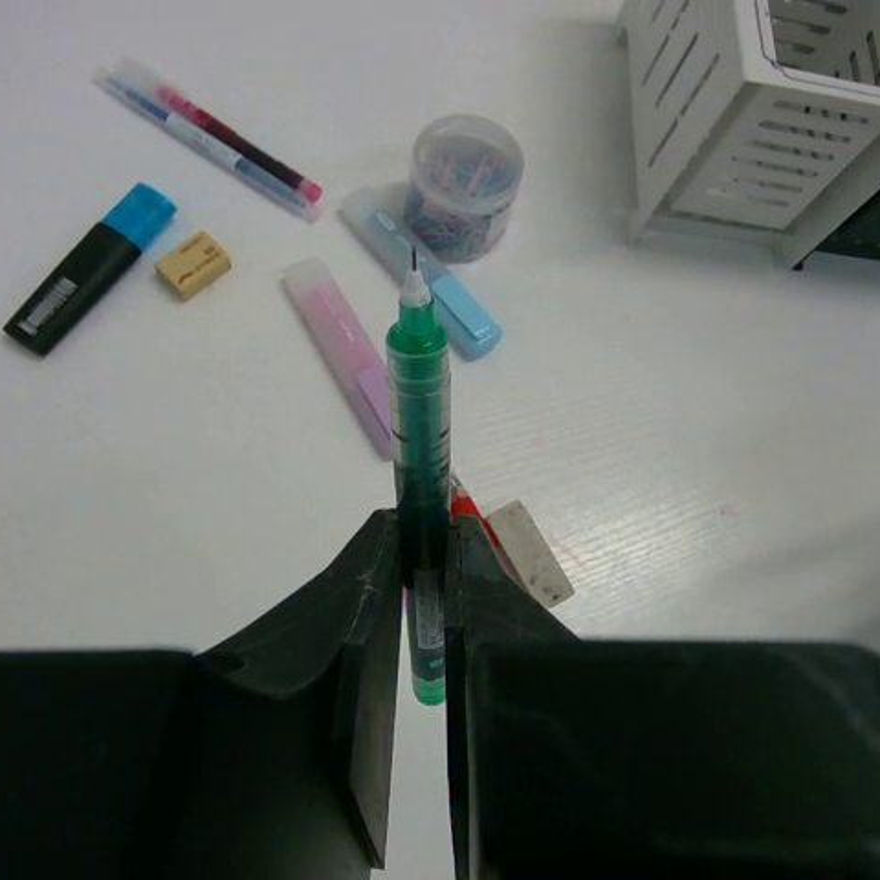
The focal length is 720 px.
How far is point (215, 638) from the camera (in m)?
0.320
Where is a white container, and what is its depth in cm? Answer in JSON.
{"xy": [780, 109], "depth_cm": 33.4}
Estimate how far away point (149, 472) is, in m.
0.340
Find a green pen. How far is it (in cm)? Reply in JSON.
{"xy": [417, 340], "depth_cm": 10.3}
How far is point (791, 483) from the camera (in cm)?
39.7
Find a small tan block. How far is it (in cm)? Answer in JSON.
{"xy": [193, 266], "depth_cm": 36.7}
